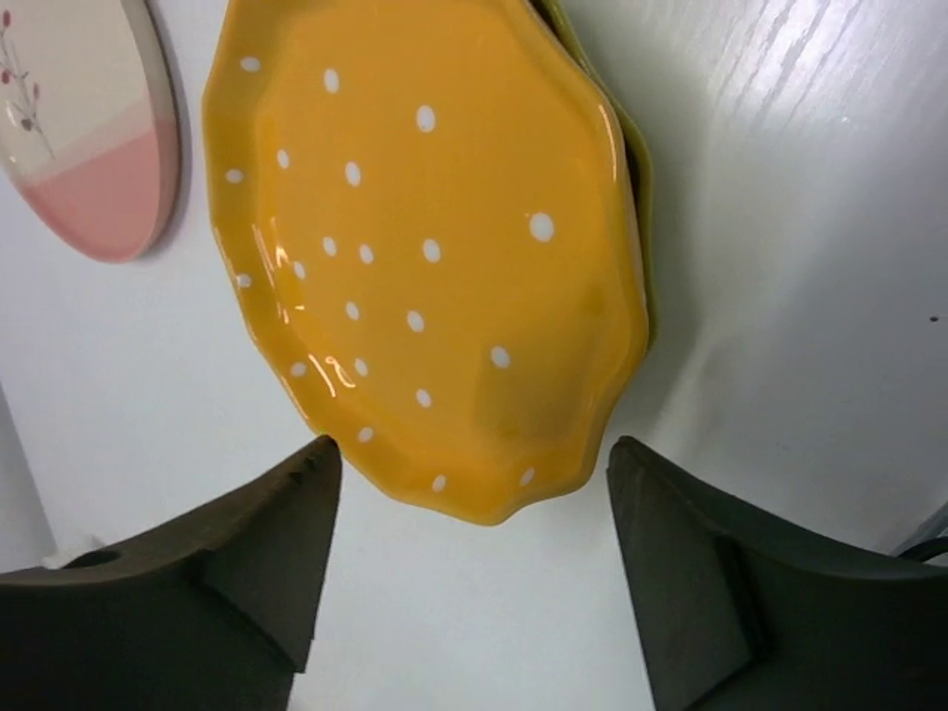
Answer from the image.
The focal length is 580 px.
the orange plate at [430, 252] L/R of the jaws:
Left.
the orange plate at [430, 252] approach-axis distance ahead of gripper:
7.2 cm.
